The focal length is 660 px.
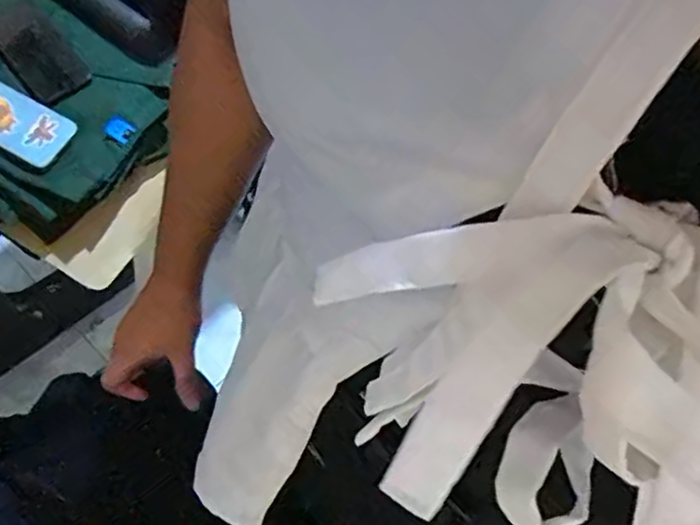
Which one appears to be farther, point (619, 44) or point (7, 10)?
point (7, 10)

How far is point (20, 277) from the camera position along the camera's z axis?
139.2 cm

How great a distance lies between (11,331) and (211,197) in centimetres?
91.4

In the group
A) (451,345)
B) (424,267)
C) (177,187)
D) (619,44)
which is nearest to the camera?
(619,44)

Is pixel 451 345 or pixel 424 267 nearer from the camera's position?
pixel 424 267

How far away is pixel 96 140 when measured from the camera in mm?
791

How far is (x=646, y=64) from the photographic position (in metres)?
0.13

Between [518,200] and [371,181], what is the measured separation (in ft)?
0.12

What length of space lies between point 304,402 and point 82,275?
61.2 centimetres

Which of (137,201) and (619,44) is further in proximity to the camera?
(137,201)

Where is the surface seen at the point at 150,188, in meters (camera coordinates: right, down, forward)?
(-0.276, -0.102, 0.864)

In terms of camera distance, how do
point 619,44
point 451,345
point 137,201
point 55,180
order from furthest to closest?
1. point 137,201
2. point 55,180
3. point 451,345
4. point 619,44

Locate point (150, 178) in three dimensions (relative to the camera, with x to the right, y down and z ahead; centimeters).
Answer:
(-27.7, -11.6, 86.7)

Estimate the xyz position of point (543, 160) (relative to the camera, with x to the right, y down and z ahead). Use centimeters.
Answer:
(3.7, -2.1, 14.0)

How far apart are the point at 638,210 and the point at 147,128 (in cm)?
76.5

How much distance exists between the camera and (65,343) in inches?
51.53

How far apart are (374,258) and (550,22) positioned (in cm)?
6.1

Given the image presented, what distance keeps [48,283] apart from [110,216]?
618mm

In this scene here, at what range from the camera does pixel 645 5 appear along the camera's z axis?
12.6 cm

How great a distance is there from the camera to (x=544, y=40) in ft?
0.44

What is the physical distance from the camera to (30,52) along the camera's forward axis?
0.86 metres

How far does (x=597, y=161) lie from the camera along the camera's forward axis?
133 millimetres

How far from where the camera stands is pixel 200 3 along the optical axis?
0.42 meters
